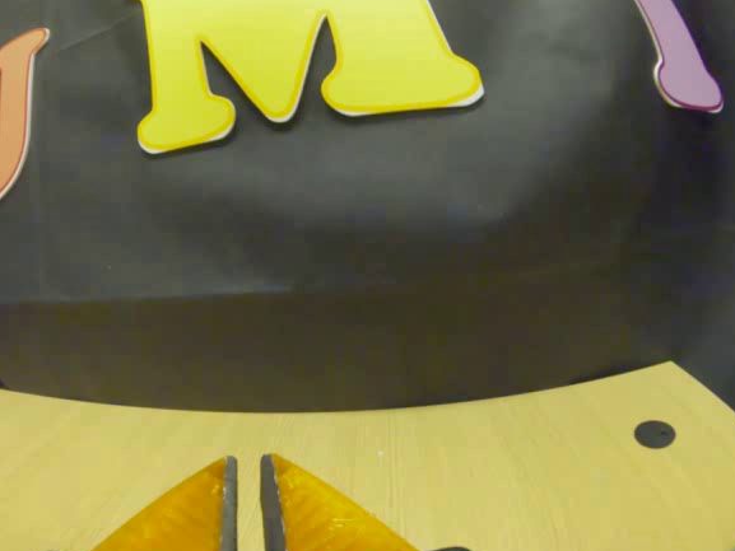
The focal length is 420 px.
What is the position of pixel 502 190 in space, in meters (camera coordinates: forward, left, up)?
(0.365, -0.131, 0.088)

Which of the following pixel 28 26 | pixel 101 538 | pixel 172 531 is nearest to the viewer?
pixel 172 531

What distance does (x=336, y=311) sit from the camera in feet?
1.31

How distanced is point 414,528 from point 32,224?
21.82 inches

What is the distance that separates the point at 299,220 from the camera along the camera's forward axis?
37.9cm

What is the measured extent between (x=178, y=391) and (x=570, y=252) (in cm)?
46.7

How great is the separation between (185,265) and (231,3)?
0.34 metres

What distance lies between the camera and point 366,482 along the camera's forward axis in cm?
31.5

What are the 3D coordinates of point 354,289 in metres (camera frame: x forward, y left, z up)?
(0.392, 0.012, -0.015)

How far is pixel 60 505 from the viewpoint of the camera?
0.23m

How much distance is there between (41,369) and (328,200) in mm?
468

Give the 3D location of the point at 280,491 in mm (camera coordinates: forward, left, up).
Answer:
(112, 23, -78)

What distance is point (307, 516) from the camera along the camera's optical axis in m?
0.10

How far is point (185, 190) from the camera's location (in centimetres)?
37.8

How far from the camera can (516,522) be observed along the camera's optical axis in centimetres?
24.8

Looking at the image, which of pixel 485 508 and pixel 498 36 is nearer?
pixel 485 508

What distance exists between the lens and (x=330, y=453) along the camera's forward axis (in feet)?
1.18

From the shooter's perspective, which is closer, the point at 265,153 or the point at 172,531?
the point at 172,531

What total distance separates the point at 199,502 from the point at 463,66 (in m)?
0.42

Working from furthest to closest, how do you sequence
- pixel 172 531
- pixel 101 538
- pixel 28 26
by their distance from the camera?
pixel 28 26 > pixel 101 538 > pixel 172 531

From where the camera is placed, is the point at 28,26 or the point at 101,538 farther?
the point at 28,26

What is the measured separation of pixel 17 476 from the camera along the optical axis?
0.25 m

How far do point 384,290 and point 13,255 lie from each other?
465 mm
